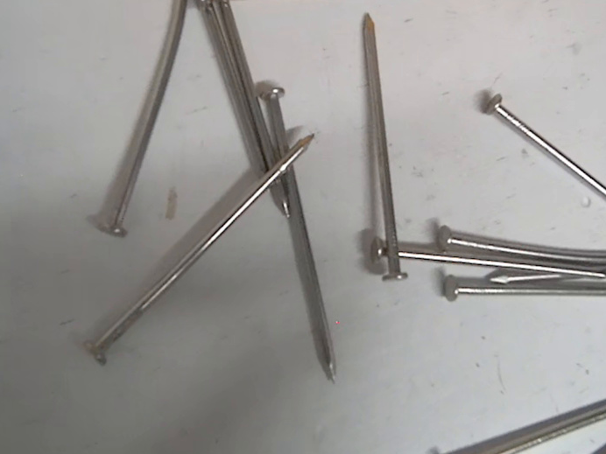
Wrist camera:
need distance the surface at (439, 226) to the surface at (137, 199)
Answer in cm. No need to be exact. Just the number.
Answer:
8
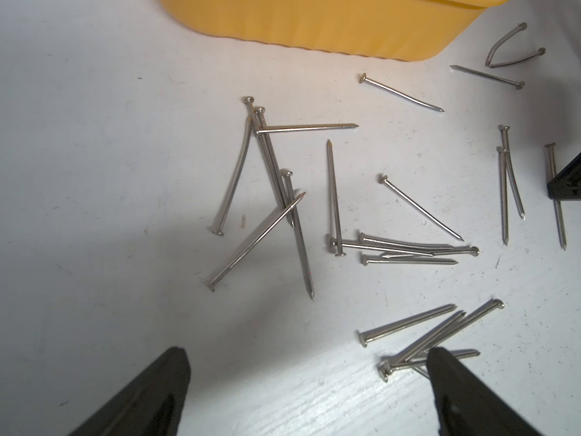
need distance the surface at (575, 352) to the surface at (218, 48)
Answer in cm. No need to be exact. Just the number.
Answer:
33
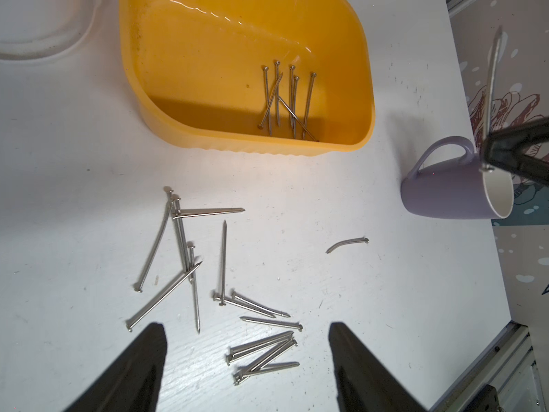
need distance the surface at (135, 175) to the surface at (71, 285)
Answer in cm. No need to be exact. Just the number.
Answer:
9
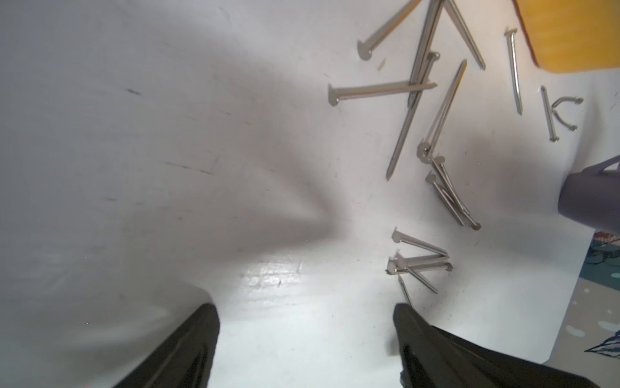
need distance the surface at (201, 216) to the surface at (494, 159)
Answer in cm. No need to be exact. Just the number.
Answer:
24
